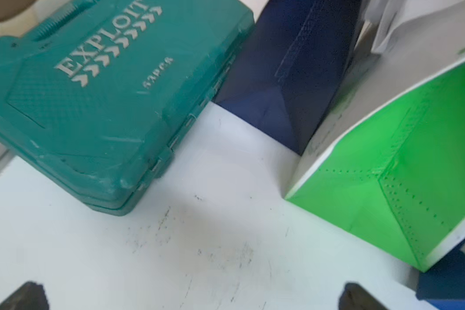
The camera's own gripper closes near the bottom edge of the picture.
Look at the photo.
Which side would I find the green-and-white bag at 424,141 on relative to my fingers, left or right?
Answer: right
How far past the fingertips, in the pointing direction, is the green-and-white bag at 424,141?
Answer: 103 millimeters
